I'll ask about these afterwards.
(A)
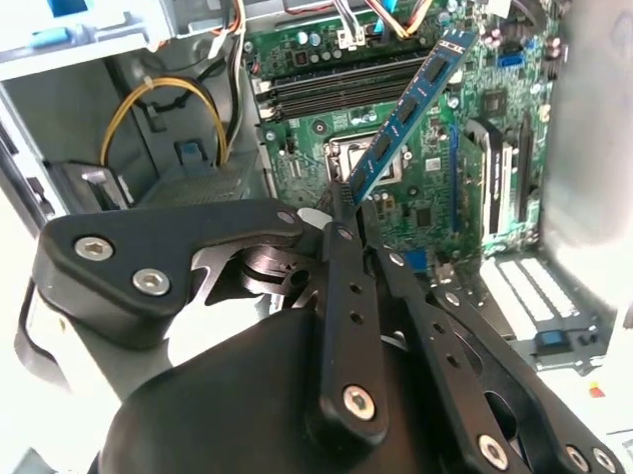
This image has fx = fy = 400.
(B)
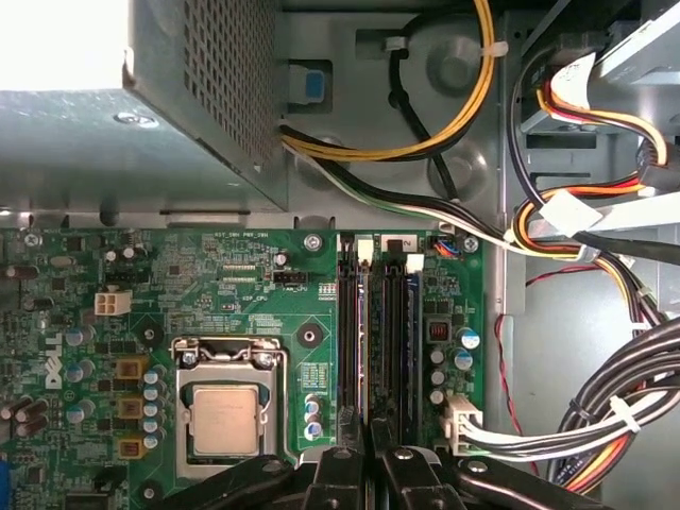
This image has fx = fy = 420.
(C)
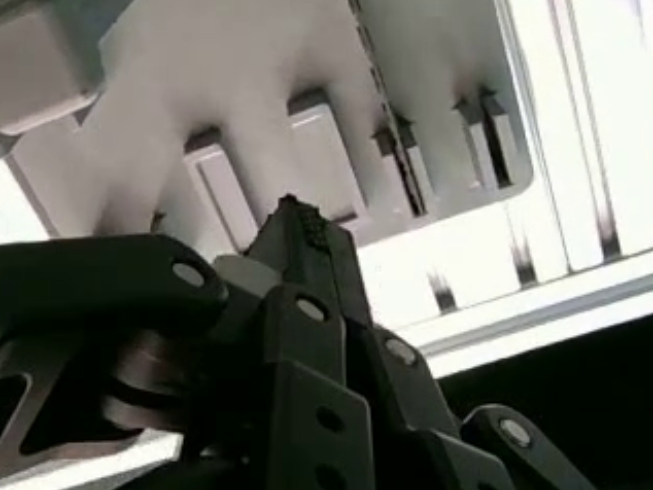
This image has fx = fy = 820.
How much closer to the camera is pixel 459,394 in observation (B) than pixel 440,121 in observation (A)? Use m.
0.152
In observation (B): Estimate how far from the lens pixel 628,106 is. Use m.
0.160
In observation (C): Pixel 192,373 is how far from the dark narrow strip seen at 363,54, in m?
0.247
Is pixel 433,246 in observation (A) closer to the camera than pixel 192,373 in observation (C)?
nope
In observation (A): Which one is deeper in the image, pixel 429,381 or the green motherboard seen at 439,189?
green motherboard seen at 439,189
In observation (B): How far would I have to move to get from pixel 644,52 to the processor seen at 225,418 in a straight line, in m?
0.204
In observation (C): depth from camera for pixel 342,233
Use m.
0.167
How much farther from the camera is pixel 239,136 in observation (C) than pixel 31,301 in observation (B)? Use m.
0.155
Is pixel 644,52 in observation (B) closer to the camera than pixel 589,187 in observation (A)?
yep
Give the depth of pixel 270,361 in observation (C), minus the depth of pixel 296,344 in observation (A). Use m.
0.024
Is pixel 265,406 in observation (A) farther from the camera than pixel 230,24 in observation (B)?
nope
